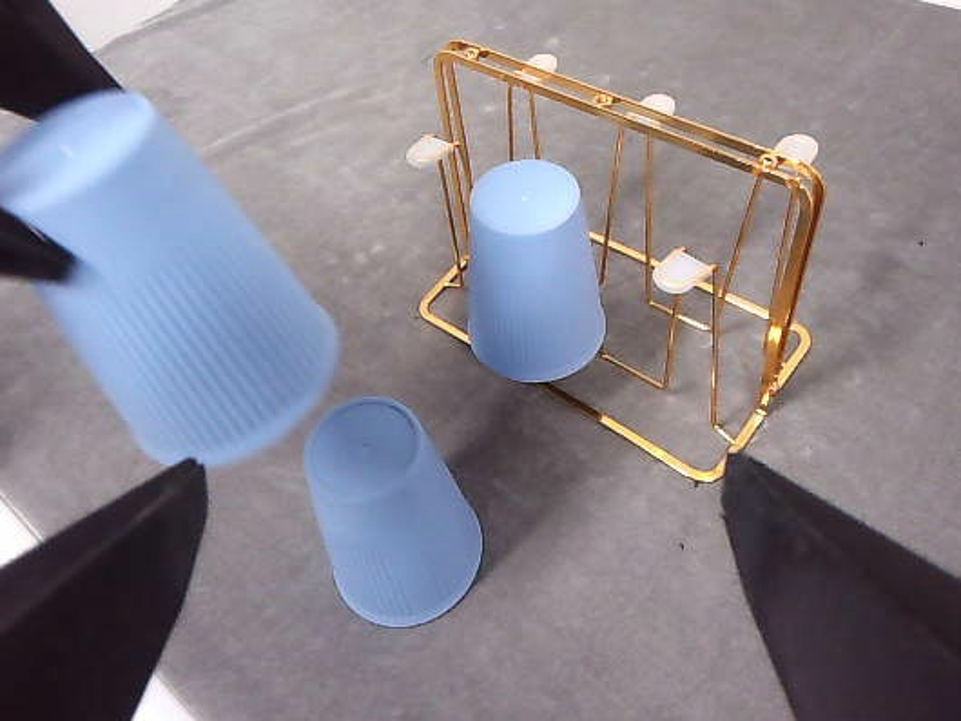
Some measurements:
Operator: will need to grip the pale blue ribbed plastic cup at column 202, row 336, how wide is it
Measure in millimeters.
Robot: 63 millimeters or so.
